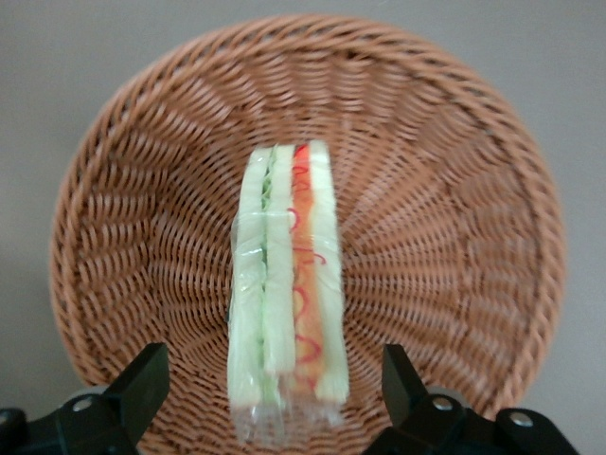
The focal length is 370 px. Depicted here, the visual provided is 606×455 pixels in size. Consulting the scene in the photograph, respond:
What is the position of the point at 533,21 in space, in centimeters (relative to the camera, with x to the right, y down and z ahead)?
(14.3, -13.2, 22.9)

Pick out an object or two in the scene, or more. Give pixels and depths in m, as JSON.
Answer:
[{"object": "sandwich", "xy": [285, 295], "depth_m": 0.157}, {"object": "basket", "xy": [445, 238], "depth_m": 0.246}]

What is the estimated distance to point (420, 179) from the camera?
0.785 feet

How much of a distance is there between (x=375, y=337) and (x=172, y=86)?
20.7 cm

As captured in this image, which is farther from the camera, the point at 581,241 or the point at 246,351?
the point at 581,241

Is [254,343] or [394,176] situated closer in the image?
[254,343]

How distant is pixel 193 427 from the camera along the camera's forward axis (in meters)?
0.248

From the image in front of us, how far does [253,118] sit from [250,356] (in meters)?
0.148

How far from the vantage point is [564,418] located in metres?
0.287

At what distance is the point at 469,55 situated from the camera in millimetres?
234

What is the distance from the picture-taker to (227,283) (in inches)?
10.00

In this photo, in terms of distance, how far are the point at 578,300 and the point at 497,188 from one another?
0.129m

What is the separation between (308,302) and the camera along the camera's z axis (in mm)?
157

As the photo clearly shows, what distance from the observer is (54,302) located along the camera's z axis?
21.0 cm

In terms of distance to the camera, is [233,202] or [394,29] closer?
[394,29]

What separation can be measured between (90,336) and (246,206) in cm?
12.9

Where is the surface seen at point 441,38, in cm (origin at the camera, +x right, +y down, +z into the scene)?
(8.7, -12.4, 23.3)

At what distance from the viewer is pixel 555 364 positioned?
10.93 inches
